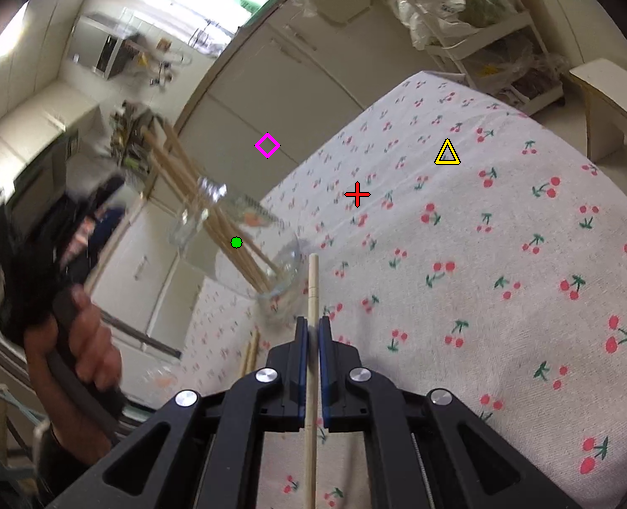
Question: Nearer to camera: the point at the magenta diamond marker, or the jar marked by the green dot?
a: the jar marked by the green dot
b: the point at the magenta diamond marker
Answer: a

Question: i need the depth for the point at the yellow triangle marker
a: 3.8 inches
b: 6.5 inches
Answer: b

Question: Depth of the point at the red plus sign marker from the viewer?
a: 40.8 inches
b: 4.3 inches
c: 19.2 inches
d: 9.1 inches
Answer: d

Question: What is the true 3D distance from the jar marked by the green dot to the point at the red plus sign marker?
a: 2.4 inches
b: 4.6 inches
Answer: b

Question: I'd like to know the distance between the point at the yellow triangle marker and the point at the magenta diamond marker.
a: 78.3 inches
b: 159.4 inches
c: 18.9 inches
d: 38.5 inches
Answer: d

